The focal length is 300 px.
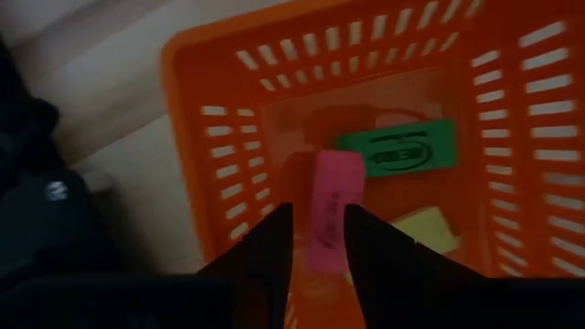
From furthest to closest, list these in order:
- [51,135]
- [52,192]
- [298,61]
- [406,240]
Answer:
[51,135] > [52,192] > [298,61] > [406,240]

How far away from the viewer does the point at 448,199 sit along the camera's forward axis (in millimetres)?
130

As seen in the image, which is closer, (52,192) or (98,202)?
(52,192)

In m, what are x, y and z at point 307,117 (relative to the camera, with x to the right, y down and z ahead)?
(0.006, -0.023, 0.134)

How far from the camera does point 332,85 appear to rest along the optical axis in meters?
0.128

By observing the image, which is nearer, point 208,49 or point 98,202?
point 208,49

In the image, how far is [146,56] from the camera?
14.3 cm

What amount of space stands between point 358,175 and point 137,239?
0.122 meters

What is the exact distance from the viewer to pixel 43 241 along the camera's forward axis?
0.422 feet

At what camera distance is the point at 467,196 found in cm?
12.8

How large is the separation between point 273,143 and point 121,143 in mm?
81

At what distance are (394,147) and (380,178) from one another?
0.056ft

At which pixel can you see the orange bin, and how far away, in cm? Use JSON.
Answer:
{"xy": [219, 82], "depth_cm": 9.8}

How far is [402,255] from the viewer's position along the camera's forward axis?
6.6cm

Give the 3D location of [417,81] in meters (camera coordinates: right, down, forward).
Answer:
(0.052, -0.036, 0.126)

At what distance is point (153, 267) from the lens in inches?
6.19

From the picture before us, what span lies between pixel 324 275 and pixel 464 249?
0.211 feet

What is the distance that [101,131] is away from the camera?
5.97 inches
